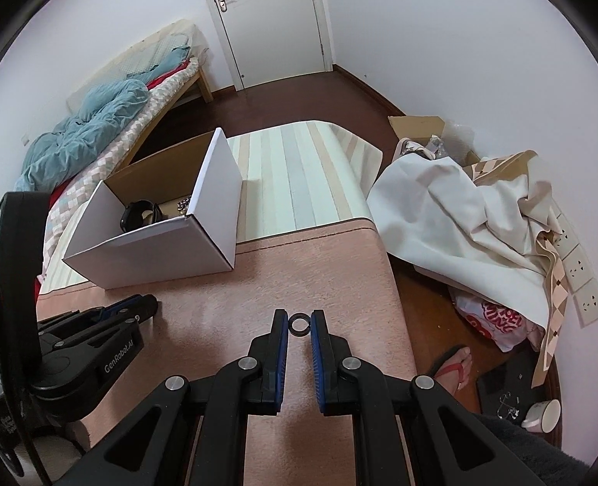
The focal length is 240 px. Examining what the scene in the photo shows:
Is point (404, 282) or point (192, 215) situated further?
point (404, 282)

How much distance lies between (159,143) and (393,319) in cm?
197.8

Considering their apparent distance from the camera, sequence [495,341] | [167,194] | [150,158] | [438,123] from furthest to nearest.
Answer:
[438,123] > [495,341] > [167,194] > [150,158]

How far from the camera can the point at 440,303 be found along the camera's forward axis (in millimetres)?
551

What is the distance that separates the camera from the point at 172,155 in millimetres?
218

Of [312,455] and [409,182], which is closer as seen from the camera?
[312,455]

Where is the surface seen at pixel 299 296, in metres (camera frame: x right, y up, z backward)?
(0.000, -0.039, -0.171)

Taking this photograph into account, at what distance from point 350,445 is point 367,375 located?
90 mm

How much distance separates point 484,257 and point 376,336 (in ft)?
1.505

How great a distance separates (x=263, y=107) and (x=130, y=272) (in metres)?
1.635

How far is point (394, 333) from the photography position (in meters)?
0.143

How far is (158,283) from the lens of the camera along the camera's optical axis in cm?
19.9

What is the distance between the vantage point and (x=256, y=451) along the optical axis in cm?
10.9

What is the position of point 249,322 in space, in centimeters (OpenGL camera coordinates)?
(-3.6, -5.8, -16.4)

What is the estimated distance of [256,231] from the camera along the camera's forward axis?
0.213 meters

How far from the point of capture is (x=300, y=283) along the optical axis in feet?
0.579

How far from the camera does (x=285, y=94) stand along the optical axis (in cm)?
159.1

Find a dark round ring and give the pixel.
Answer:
(298, 324)
